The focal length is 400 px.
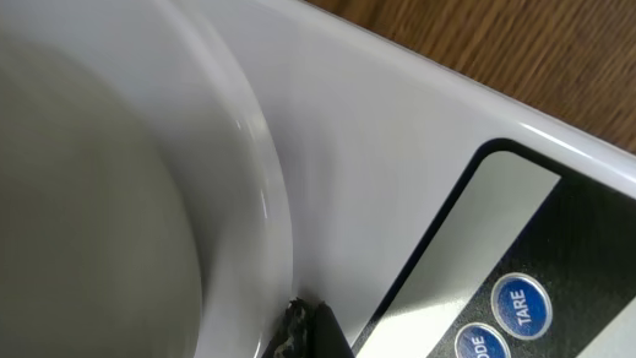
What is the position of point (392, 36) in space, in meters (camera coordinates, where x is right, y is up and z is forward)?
(0.018, 0.034, 0.096)

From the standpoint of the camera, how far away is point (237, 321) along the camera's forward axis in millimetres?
103

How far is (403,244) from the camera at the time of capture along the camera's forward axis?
84 millimetres

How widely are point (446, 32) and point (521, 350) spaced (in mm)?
72

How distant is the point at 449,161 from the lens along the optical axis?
7.7cm

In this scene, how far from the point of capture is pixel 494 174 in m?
0.075

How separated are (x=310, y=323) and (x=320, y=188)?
1.11 inches

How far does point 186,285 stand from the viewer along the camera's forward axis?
10.6cm

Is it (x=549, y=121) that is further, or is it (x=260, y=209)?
(x=260, y=209)

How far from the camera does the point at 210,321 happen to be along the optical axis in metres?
0.107

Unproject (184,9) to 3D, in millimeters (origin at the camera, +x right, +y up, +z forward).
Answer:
(-30, 38, 88)

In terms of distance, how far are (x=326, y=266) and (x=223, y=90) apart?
4.6 cm

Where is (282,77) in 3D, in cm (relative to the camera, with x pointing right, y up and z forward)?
(-0.8, 2.2, 8.6)

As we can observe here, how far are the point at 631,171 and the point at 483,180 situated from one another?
2.4 cm

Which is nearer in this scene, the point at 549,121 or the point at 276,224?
the point at 549,121

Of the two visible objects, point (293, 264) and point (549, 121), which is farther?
point (293, 264)

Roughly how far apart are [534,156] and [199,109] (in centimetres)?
7.1

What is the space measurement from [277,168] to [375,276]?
0.107ft

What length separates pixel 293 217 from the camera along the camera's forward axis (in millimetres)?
91

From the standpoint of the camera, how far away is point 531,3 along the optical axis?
0.084 metres

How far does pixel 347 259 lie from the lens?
0.089 metres
